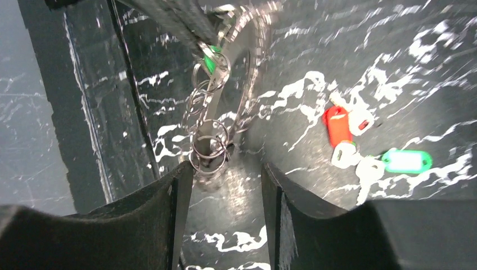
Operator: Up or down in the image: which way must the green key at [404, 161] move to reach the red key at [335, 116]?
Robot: up
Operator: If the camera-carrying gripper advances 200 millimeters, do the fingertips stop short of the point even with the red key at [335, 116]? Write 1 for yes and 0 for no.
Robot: 0
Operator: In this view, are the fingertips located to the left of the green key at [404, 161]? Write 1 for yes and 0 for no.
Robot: 1
